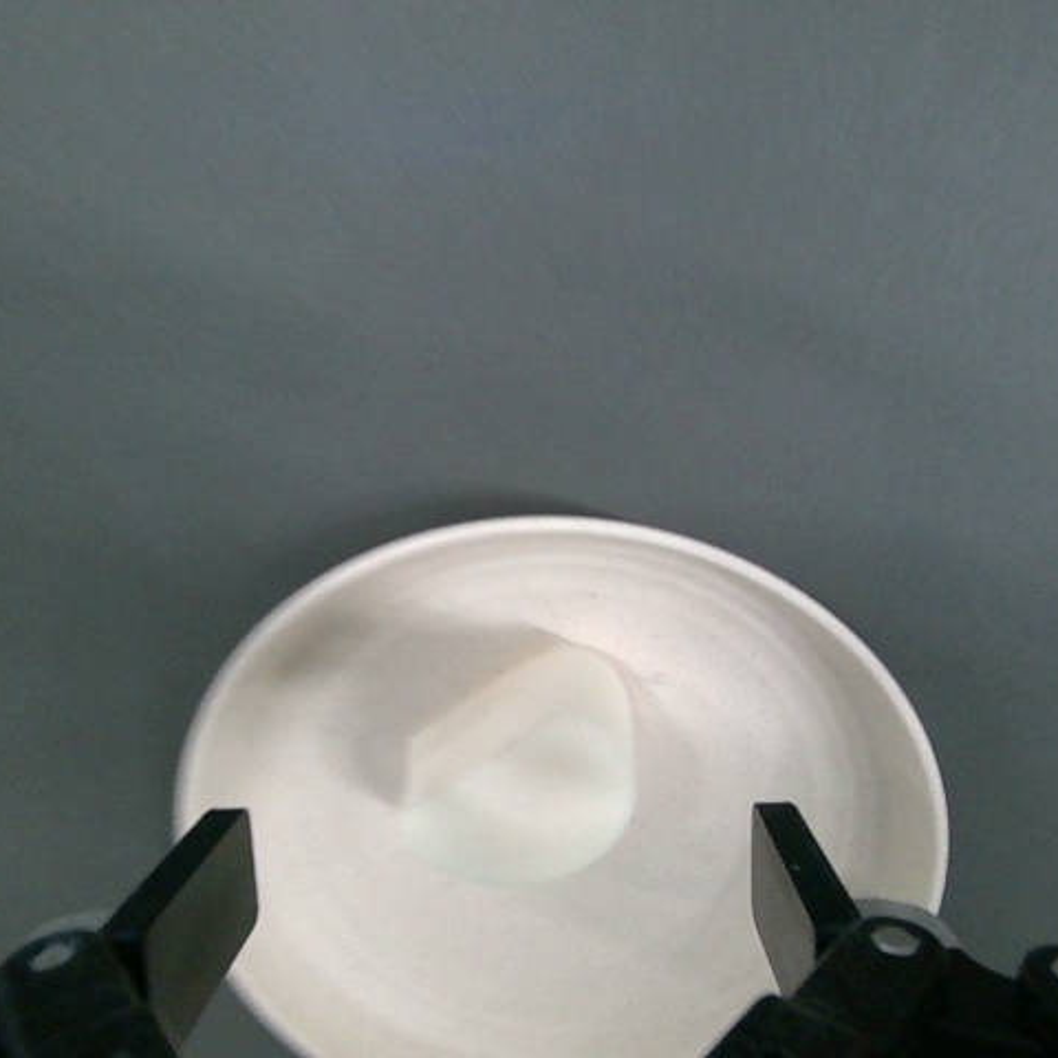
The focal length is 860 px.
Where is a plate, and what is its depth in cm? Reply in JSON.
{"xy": [389, 948], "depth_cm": 25.5}
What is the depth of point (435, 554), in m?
0.213
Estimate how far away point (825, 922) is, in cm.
11.5
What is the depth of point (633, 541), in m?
0.212
